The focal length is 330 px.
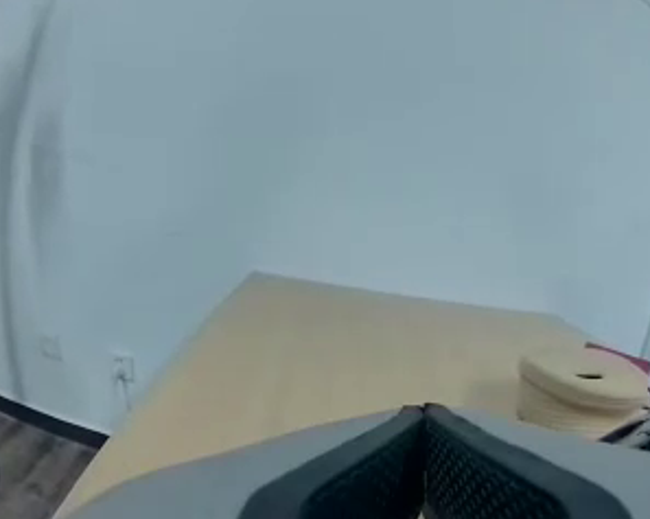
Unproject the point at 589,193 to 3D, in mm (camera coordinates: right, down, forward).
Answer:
(898, -226, 886)

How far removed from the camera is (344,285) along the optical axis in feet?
3.057

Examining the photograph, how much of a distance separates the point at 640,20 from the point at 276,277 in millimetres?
1703

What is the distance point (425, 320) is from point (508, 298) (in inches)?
15.99

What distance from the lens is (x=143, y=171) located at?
87.6 centimetres

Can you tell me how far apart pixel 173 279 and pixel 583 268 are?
132.3 cm

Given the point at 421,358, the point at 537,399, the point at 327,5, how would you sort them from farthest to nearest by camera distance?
the point at 327,5 > the point at 421,358 > the point at 537,399

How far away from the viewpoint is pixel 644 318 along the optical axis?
0.975 metres

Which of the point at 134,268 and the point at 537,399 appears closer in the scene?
the point at 537,399

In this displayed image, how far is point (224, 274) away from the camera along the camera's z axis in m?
0.930

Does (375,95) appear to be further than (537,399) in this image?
Yes

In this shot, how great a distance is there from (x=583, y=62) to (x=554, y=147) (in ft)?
1.178

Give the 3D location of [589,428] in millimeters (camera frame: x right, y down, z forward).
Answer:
(303, 213, 291)

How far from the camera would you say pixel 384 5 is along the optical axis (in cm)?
78.5

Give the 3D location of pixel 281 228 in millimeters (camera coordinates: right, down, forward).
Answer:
(-119, -82, 906)

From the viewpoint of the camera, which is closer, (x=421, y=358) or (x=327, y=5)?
(x=421, y=358)

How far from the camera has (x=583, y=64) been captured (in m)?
0.800

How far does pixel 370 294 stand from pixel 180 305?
21.18 inches

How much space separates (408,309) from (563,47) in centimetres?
102.3

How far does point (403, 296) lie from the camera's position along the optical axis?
91.4 cm

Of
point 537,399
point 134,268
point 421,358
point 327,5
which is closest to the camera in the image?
point 537,399

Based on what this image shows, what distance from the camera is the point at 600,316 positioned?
3.185 ft

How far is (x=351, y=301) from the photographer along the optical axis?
2.663 feet
